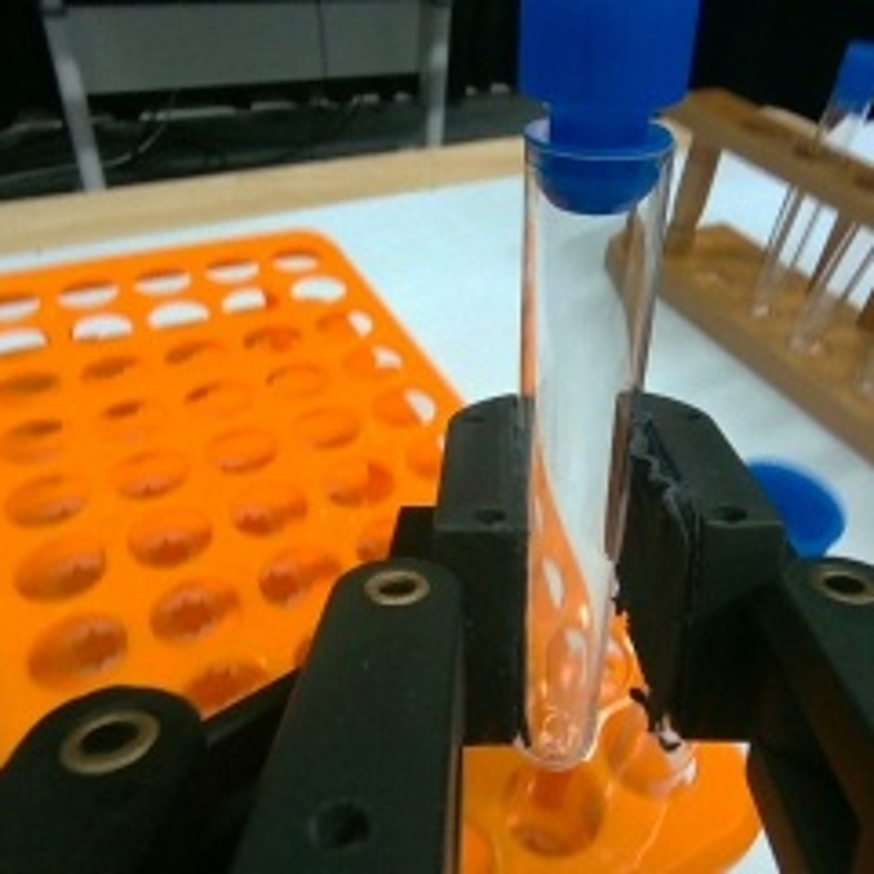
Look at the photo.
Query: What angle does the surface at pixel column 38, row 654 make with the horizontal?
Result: Roughly 9 deg
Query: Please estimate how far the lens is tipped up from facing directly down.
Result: Roughly 49 deg
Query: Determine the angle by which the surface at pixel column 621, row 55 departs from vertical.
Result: Roughly 3 deg
